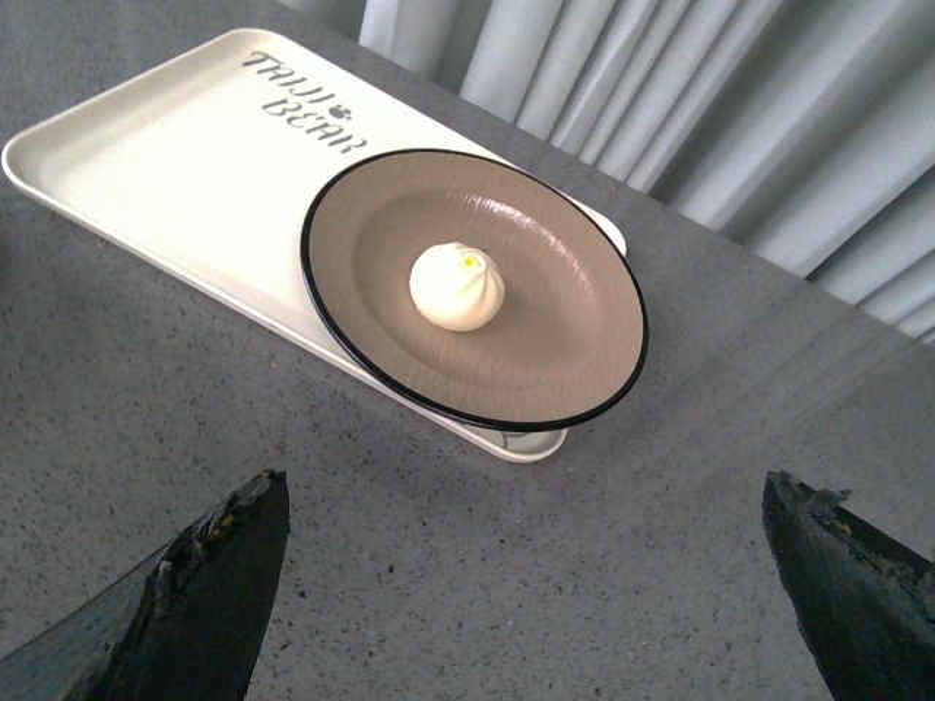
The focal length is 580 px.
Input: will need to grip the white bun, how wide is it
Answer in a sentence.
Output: The white bun is roughly 5.7 centimetres across.
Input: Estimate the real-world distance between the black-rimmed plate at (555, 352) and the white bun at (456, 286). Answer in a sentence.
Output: The distance from the black-rimmed plate to the white bun is 7.8 centimetres.
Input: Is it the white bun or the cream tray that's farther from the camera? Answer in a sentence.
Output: Between the white bun and the cream tray, the greater distance from the camera belongs to the cream tray.
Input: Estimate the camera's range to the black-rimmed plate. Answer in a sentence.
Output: The depth at the black-rimmed plate is 36.4 centimetres.
